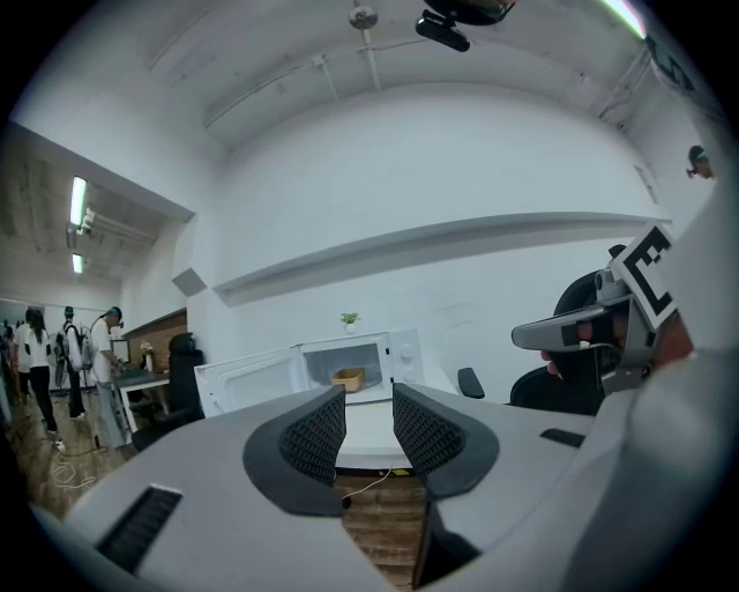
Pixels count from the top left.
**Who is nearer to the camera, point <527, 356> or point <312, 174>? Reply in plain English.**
That's point <527, 356>.

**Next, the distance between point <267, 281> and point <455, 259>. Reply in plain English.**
Approximately 126.1 cm.

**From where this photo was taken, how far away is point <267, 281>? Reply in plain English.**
Maybe 115.7 cm.

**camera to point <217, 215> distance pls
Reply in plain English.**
Approximately 118.7 cm.

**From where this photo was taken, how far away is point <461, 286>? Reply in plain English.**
Its depth is about 91.4 cm.

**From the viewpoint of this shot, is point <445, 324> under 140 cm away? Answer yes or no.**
Yes

